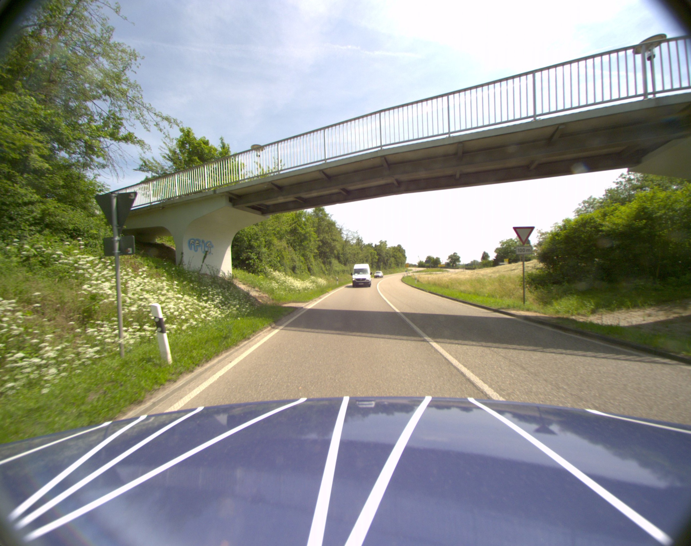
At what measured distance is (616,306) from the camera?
27.7 ft

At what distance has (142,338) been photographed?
15.5 feet

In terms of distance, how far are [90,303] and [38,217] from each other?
12.4 ft

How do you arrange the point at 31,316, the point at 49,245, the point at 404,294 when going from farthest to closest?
the point at 404,294, the point at 49,245, the point at 31,316

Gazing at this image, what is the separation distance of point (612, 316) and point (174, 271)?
17085mm

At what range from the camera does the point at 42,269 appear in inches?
232

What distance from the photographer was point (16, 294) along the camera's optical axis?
15.4 ft

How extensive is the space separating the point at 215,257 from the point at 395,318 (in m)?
10.5

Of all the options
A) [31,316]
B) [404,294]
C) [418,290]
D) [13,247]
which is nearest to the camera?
[31,316]

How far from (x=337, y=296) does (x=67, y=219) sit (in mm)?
12950

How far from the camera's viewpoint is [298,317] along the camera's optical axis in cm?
933

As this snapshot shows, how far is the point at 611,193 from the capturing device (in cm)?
3105

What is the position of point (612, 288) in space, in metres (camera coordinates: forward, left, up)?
(9.79, -10.72, -0.49)

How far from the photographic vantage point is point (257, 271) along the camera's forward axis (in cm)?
1746

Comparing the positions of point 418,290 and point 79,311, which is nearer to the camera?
point 79,311

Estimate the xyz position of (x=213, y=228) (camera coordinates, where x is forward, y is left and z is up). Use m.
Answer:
(12.71, 6.99, 2.48)

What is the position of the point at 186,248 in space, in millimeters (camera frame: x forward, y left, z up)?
(12081, 7970, 1335)

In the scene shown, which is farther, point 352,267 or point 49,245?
point 352,267

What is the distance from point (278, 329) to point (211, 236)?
28.0 feet

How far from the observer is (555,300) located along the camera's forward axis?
10.2 meters

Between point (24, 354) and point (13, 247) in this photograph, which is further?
point (13, 247)

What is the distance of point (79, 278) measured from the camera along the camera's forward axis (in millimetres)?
5673

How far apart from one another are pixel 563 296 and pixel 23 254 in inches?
679
